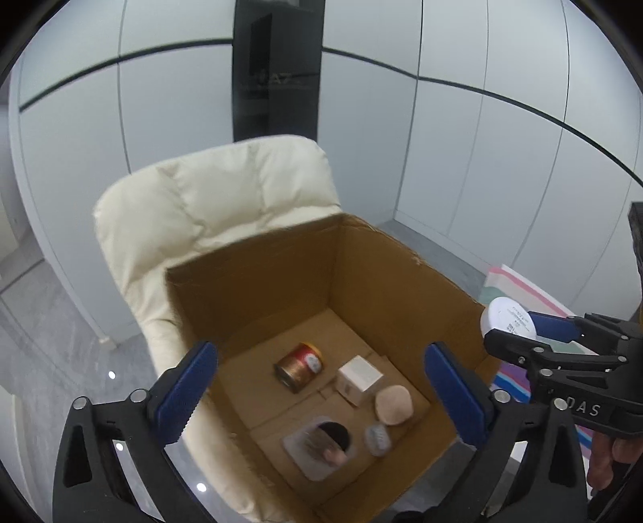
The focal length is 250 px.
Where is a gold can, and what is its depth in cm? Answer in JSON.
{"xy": [299, 366], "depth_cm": 34.1}
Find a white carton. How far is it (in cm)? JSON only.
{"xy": [359, 380], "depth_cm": 32.5}
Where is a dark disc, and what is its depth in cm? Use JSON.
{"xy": [338, 433], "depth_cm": 27.7}
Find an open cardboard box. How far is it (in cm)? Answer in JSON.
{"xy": [386, 274], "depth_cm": 34.9}
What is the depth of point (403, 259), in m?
0.315
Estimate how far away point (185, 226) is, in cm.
39.6
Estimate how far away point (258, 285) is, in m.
0.355
